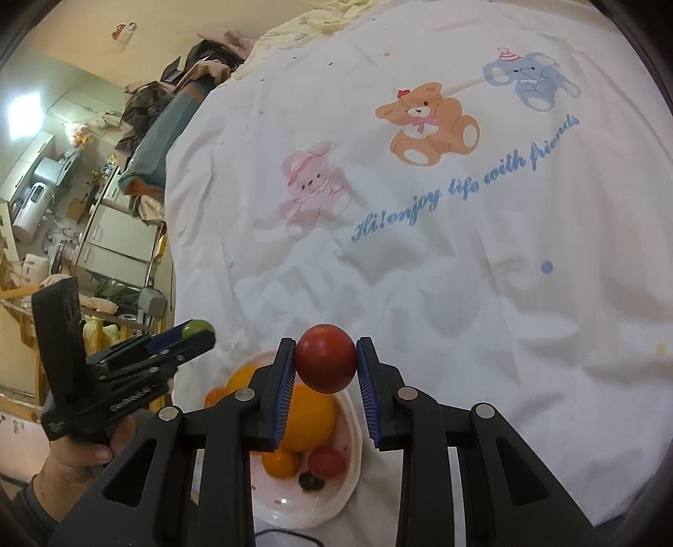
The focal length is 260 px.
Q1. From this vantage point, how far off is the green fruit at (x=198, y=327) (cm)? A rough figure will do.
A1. Somewhere near 22 cm.

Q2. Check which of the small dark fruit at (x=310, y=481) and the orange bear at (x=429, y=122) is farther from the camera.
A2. The orange bear is the farther one.

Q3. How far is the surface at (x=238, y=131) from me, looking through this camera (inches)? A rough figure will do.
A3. Somewhere near 20 in.

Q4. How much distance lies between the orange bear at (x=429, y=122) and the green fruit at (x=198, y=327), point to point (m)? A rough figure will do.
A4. About 0.32 m.

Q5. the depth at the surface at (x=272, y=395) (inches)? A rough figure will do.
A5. Approximately 3 in.

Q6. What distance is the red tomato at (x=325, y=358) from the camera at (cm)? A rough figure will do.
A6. About 11 cm.

